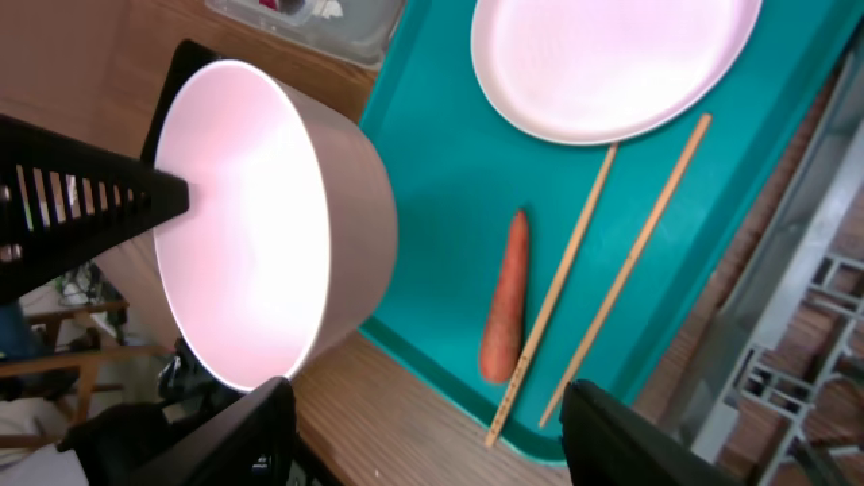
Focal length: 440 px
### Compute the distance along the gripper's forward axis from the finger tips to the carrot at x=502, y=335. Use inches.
7.4 in

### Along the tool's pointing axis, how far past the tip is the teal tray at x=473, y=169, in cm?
28.0 cm

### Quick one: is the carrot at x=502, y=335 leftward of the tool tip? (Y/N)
N

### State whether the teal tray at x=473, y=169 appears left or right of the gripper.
right

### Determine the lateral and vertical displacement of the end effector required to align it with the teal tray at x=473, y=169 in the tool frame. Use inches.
right by 1.4 in, down by 1.0 in

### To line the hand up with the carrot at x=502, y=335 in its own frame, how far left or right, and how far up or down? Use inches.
right by 2.1 in, down by 4.8 in

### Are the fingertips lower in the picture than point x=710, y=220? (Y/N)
Y

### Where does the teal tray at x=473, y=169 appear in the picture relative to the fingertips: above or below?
above

